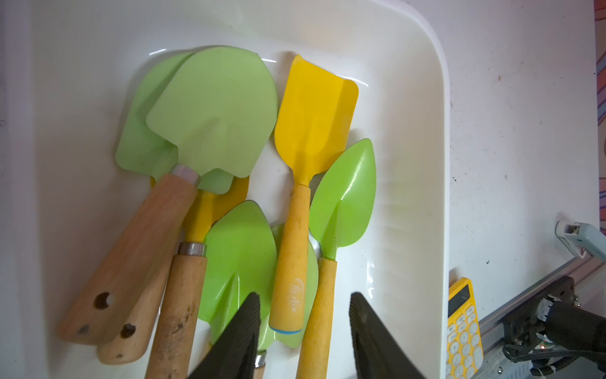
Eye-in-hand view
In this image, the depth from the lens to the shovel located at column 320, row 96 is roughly 18.1 cm.
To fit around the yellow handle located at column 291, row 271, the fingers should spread 2.2 cm.
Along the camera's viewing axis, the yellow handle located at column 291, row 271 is 15.3 cm out.
